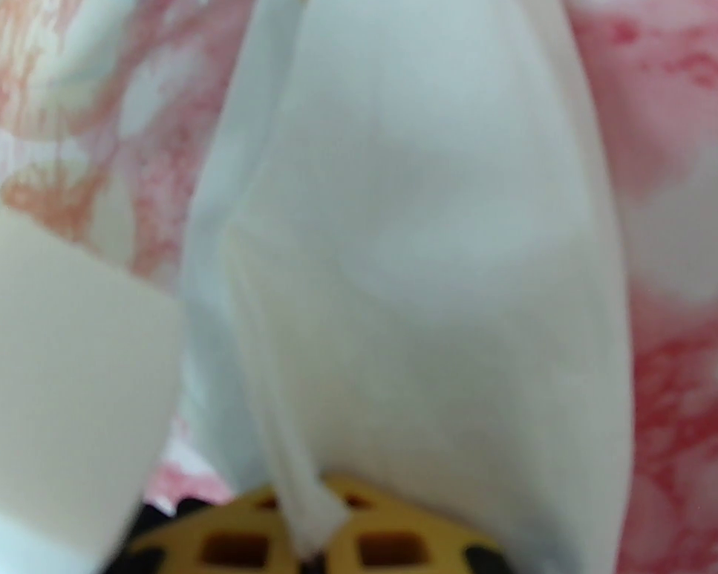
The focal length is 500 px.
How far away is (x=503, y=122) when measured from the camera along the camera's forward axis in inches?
2.68

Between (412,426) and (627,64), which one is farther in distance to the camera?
(412,426)

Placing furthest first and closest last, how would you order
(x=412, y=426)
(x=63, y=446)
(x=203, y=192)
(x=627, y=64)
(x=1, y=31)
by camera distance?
(x=1, y=31)
(x=203, y=192)
(x=412, y=426)
(x=627, y=64)
(x=63, y=446)

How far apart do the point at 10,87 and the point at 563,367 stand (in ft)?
1.591

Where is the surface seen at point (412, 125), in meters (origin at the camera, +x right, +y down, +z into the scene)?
(0.009, -0.026, 0.078)

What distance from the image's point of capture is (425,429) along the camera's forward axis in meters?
0.091

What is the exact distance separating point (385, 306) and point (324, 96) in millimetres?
41

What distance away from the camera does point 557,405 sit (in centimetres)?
7.3

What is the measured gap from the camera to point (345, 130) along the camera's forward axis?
0.286ft

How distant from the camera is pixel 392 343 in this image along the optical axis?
9.2 centimetres

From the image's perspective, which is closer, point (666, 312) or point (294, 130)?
point (666, 312)

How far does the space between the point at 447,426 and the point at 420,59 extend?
64 mm

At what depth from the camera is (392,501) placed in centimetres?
7.9

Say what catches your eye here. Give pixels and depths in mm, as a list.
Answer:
- paper napkin (418, 217): 82 mm

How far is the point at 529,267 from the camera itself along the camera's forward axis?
71mm

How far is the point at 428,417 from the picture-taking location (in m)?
0.090

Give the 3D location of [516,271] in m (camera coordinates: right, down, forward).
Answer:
(0.024, -0.002, 0.073)

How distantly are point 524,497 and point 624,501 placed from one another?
0.75 inches
